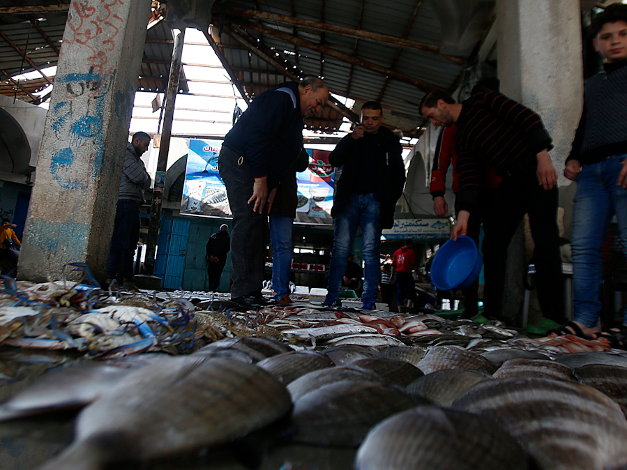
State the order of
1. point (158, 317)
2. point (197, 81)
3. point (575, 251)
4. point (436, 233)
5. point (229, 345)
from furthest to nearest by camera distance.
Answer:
point (197, 81) > point (436, 233) > point (575, 251) > point (158, 317) > point (229, 345)

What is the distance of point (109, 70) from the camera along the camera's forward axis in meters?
3.43

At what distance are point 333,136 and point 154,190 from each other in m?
7.82

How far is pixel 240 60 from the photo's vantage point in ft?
36.9

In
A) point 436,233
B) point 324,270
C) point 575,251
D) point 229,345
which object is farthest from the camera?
point 324,270

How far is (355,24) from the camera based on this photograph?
782cm

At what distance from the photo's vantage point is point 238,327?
2145 millimetres

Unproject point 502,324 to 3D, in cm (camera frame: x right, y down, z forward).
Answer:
(135, 66, 315)

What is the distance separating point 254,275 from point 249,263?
0.36 feet

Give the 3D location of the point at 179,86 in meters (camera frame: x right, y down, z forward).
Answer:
(-5.16, -5.64, 15.32)

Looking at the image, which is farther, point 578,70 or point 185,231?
point 185,231

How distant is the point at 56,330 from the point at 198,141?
1231 cm

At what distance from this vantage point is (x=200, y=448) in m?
0.62

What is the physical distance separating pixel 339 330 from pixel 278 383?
4.96 feet

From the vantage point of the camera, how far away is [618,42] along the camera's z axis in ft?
9.59

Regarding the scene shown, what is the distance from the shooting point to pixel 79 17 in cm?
352

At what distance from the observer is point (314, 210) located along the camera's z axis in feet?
42.2

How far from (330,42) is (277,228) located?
20.3 ft

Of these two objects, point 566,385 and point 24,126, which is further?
point 24,126

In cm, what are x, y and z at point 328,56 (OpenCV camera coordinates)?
(25, -383, 905)

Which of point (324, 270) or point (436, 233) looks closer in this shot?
point (436, 233)

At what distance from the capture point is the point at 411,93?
9594 mm

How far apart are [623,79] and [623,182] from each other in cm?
73
